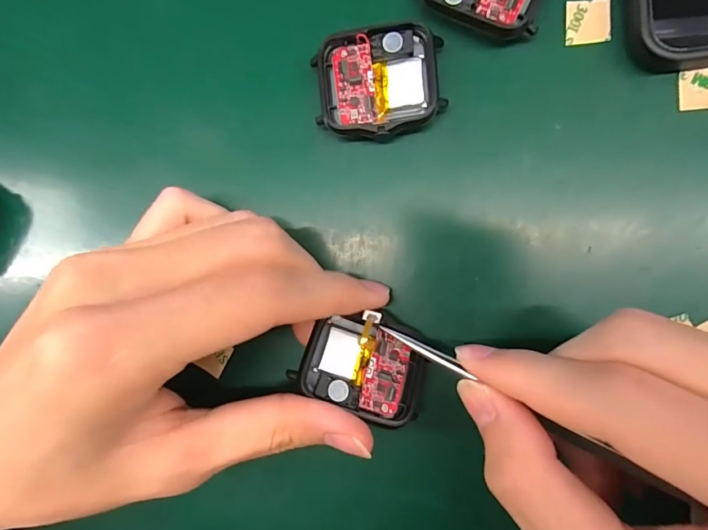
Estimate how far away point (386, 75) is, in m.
0.145
